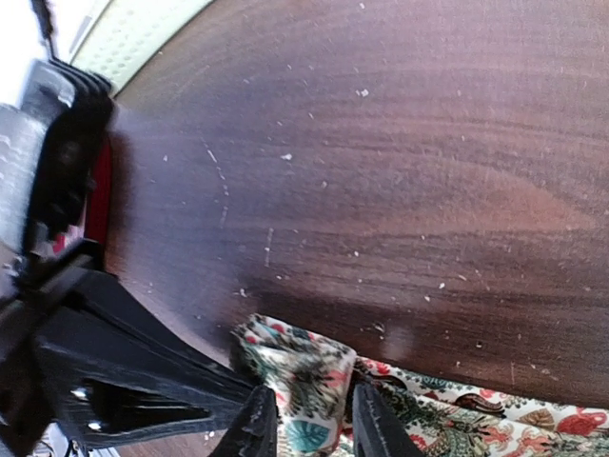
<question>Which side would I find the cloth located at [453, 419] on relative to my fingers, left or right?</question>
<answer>Right</answer>
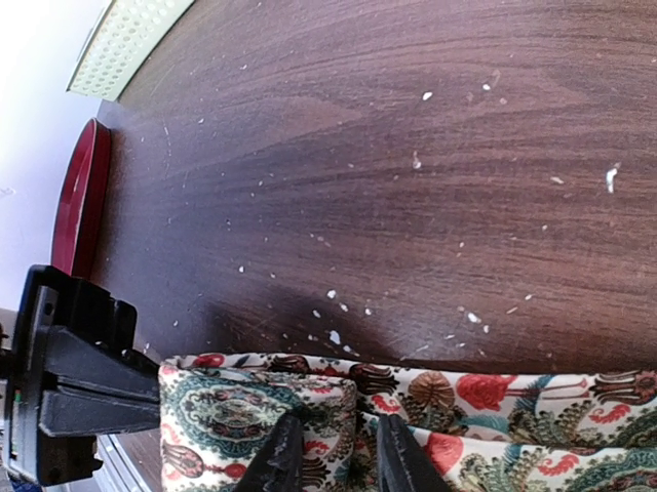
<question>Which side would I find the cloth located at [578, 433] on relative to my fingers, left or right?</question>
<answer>Right</answer>
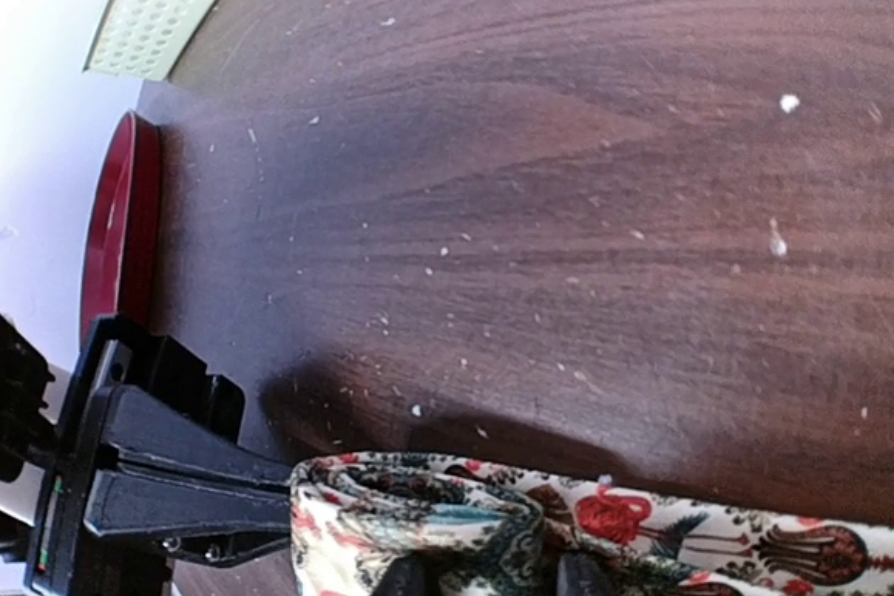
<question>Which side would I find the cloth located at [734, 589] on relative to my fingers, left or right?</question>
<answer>Right</answer>
